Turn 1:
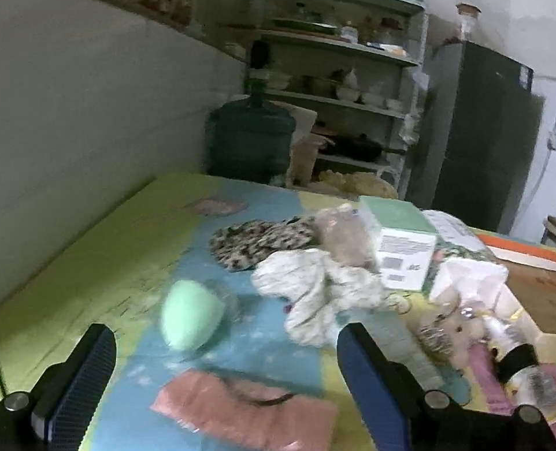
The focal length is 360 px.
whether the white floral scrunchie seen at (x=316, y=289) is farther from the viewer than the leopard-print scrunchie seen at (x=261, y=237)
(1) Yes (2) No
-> (2) No
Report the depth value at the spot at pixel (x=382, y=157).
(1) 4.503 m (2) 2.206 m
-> (2) 2.206 m
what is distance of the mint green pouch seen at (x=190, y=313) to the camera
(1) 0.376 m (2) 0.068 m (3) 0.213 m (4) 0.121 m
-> (3) 0.213 m
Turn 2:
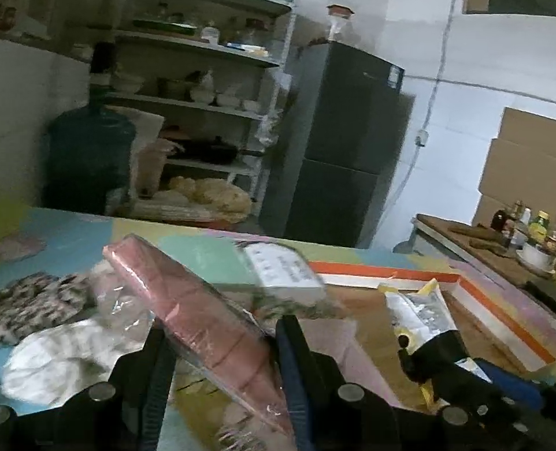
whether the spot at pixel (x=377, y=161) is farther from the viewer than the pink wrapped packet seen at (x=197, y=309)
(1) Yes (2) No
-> (1) Yes
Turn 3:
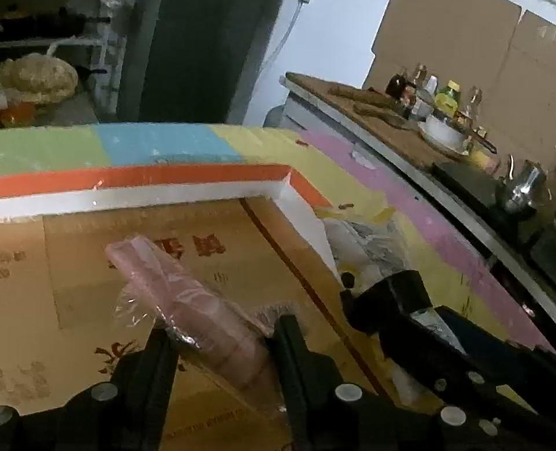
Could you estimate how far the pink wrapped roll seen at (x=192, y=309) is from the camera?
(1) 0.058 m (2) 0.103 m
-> (2) 0.103 m
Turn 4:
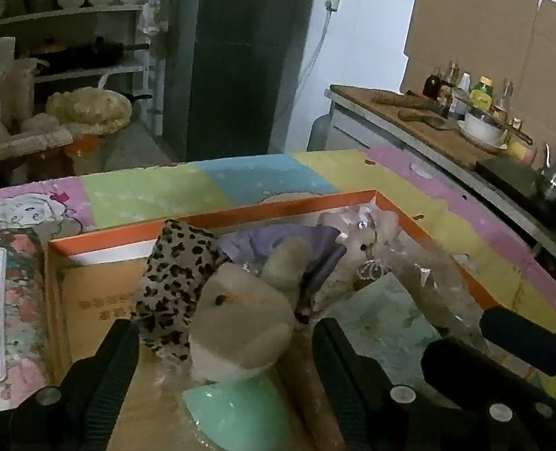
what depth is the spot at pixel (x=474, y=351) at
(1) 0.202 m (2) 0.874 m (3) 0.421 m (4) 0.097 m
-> (4) 0.097 m
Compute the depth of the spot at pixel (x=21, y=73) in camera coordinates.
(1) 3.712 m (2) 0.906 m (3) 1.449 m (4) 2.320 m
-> (2) 0.906 m
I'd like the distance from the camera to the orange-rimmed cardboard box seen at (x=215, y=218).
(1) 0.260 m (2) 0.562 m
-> (1) 0.260 m
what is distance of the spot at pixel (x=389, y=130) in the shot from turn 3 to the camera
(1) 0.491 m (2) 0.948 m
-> (2) 0.948 m
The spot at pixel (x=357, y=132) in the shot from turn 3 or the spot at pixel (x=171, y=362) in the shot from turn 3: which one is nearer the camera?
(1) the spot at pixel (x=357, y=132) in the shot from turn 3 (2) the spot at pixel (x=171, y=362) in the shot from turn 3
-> (2) the spot at pixel (x=171, y=362) in the shot from turn 3
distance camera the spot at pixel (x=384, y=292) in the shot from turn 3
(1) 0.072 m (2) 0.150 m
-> (2) 0.150 m
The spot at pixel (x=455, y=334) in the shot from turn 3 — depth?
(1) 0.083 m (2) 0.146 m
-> (2) 0.146 m
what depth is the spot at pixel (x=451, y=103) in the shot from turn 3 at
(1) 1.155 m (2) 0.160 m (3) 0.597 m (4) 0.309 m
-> (1) 1.155 m
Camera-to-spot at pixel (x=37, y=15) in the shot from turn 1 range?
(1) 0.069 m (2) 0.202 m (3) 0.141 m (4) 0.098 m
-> (2) 0.202 m
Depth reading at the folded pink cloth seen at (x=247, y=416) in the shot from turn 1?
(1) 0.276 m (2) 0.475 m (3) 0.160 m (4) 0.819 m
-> (3) 0.160 m
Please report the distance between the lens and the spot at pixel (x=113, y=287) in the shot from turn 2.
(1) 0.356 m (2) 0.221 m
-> (2) 0.221 m
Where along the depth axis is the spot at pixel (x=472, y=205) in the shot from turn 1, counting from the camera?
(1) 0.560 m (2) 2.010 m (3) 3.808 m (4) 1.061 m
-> (2) 2.010 m
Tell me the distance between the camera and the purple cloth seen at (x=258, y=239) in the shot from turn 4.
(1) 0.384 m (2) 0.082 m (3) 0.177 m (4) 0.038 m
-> (3) 0.177 m
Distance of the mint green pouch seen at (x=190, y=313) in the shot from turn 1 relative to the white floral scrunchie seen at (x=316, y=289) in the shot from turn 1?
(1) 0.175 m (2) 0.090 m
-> (2) 0.090 m
